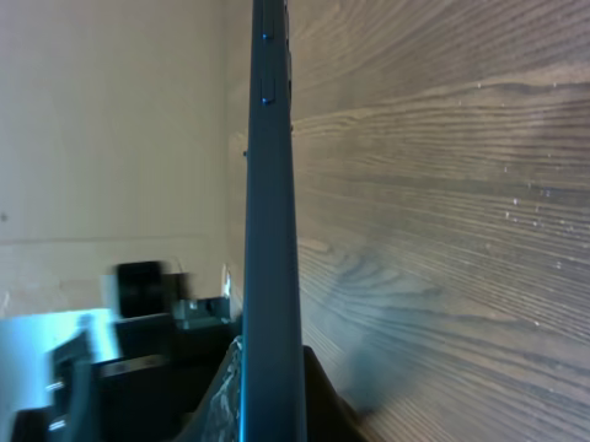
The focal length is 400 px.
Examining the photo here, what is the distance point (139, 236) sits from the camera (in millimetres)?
872

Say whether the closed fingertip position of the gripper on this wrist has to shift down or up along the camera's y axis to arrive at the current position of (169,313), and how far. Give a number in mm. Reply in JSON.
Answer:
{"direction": "down", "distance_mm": 33}

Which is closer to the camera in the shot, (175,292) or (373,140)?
(175,292)

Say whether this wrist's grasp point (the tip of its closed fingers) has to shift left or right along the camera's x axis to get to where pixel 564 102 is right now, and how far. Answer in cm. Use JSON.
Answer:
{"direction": "right", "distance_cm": 16.4}

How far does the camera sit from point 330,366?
0.523 metres

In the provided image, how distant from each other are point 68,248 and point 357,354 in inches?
25.75

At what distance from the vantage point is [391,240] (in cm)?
39.6

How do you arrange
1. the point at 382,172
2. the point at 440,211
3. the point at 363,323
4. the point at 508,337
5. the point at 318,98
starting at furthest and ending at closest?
the point at 318,98, the point at 363,323, the point at 382,172, the point at 440,211, the point at 508,337

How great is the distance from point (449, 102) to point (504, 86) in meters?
0.049

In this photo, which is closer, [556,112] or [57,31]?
[556,112]

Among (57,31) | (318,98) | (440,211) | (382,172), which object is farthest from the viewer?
(57,31)

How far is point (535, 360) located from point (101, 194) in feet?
2.634

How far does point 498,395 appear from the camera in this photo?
0.294 metres

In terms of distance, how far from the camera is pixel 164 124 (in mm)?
846

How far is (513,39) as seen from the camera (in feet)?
0.878

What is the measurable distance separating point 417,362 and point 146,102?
726 millimetres

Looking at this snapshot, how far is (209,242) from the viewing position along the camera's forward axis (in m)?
0.949

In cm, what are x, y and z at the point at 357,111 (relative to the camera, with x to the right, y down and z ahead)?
(6.7, -12.0, 43.5)

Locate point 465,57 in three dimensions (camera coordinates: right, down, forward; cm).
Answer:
(12.9, -12.5, 30.4)

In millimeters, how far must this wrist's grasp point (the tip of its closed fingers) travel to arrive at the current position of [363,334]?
376

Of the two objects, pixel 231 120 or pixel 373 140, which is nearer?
pixel 373 140

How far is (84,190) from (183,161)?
21.3 centimetres

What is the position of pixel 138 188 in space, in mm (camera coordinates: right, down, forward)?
(-338, -70, 849)

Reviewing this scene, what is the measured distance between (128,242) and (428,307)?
2.306 ft

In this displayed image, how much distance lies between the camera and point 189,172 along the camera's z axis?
894mm

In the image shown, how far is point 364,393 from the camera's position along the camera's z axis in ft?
1.487

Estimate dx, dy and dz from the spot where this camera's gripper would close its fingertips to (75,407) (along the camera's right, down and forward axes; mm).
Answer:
(-109, 61, 105)
